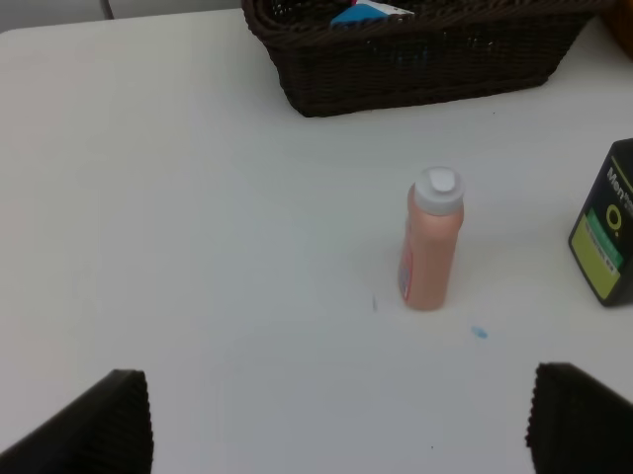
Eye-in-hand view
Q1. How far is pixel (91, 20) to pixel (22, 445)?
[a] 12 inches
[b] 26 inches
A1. b

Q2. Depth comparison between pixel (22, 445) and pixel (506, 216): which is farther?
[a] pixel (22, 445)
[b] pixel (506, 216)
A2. b

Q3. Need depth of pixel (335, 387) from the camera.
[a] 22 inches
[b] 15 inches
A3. b

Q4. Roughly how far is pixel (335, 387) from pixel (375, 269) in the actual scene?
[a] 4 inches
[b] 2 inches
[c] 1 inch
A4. a

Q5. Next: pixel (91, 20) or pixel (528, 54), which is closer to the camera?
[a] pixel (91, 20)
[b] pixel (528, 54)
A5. b

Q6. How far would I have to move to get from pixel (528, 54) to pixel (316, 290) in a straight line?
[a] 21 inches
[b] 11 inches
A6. b

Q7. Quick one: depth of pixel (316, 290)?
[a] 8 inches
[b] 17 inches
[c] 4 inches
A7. b

